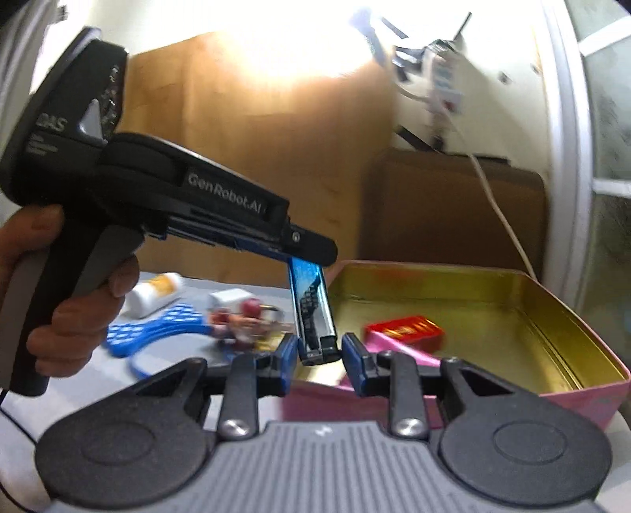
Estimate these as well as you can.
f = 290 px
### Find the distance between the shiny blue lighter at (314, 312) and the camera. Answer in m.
approximately 0.142 m

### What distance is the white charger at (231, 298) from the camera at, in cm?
approximately 41.4 cm

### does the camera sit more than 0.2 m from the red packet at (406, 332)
yes

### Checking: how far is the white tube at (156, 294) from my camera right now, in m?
approximately 0.402 m

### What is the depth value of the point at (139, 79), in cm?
approximately 48.2 cm

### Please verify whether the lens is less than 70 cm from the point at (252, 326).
yes

